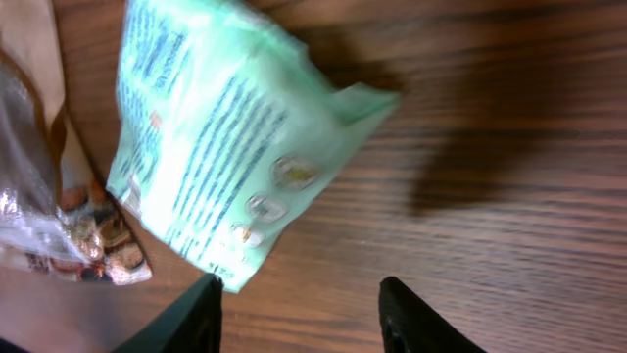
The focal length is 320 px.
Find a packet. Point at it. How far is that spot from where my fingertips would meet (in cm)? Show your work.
Where the fingertips would meet: pixel (310, 291), depth ≈ 9.5 cm
Packet: pixel (245, 132), depth ≈ 8.1 cm
Forward = object depth - fingertip depth = 8.1 - 9.5 = -1.4 cm
Right of the fingertips ≈ -1.6 cm
Down from the fingertips ≈ -4.6 cm
Total distance = sqrt(forward^2 + right^2 + down^2) = sqrt((-1.4)^2 + (-1.6)^2 + (-4.6)^2) = 5.1 cm
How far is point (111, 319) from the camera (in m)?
0.28
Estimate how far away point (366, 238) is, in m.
0.12
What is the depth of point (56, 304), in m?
0.33
